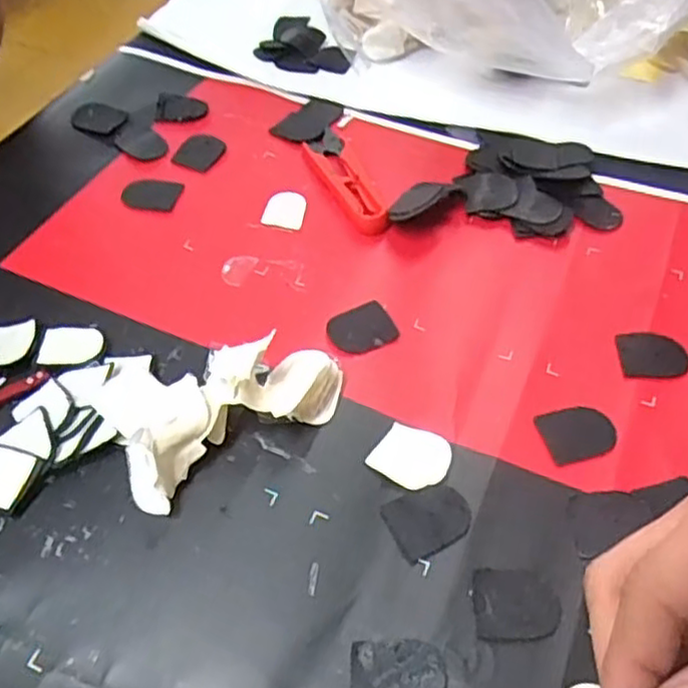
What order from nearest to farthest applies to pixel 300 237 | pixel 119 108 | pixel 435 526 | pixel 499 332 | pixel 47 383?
pixel 435 526, pixel 47 383, pixel 499 332, pixel 300 237, pixel 119 108

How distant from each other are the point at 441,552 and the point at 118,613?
131 millimetres

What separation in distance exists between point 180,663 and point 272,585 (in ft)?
0.145

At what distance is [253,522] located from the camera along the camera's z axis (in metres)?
0.303

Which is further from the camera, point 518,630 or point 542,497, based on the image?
point 542,497

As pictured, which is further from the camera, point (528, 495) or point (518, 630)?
point (528, 495)

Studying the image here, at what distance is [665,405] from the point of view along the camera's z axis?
34.4 cm

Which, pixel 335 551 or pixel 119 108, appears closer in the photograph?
pixel 335 551

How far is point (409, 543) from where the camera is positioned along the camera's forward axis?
0.984 ft

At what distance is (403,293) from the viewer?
1.273 ft

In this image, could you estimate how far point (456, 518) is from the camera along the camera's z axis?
0.306 m

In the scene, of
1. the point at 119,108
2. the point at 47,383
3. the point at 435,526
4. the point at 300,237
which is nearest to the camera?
the point at 435,526

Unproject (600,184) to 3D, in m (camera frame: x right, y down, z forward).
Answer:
(0.160, -0.100, 0.446)

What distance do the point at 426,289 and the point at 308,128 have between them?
16.2 cm

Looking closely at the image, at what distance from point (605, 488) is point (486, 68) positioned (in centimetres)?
33.0

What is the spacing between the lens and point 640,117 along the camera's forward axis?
52.6 centimetres

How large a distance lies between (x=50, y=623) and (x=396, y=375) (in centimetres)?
18.3

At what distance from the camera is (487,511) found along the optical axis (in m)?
0.309

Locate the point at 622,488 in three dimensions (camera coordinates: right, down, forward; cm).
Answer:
(12.3, 6.4, 31.6)

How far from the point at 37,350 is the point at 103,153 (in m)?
0.167

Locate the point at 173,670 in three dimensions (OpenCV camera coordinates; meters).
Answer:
(-0.063, 0.121, 0.266)

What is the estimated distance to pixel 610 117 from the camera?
1.732 ft

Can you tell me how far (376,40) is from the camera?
0.544m
